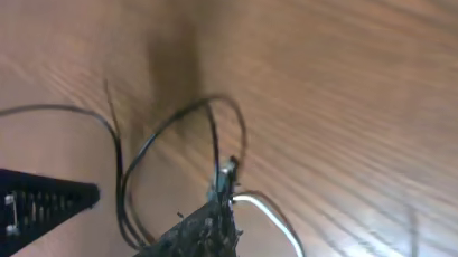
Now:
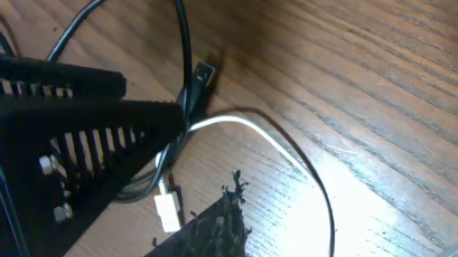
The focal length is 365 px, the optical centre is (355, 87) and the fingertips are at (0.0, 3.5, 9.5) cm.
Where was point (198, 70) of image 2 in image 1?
[224, 166]
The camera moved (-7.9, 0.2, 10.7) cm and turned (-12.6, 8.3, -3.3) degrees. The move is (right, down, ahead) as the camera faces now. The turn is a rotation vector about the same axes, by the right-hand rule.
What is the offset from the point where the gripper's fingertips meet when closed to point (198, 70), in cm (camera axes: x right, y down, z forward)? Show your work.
In image 1: (224, 166)
Lens distortion: small
With the camera's turn undone = (224, 166) rotated by (12.6, -8.3, 3.3) degrees = (162, 77)
Parallax in x = 162 - 198 = -36 px
Pixels from centre = 162 - 355 = -193 px
Depth = (focal length * move right - pixels from centre * move ahead) / parallax = (365 * (-7.9) - (-193) * 10.7) / (-36) = (-2883.5 - (-2065.1)) / (-36) = -818.4 / (-36) = 22.7 cm
Right of the camera = (x - centre x) * depth / focal length = (198 - 355) * 22.7 / 365 = -9.8 cm
Down from the camera = (y - centre y) * depth / focal length = (70 - 87) * 22.7 / 365 = -1.1 cm
Offset = (right, down, depth) - fingertips = (-9.8, -1.1, 22.7) - (0.0, 3.5, 9.5) = (-9.8, -4.6, 13.2) cm
Between the fingers? no
